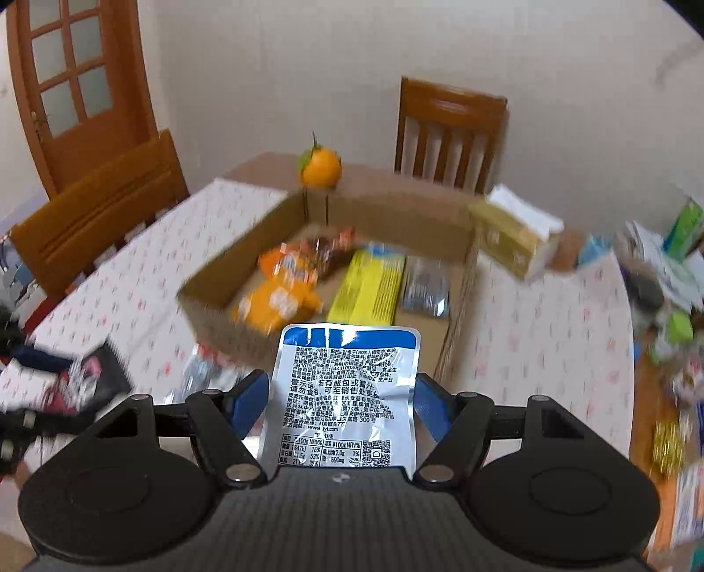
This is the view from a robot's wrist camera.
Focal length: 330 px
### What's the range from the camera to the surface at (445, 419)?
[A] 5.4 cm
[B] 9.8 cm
B

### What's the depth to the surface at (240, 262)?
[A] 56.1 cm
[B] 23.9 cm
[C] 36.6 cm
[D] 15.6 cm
C

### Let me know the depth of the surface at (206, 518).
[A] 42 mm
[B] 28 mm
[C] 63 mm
A

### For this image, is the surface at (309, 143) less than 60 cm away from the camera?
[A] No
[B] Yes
A

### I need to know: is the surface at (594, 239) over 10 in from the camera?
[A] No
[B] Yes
B

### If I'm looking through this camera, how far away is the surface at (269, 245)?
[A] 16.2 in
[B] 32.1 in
A

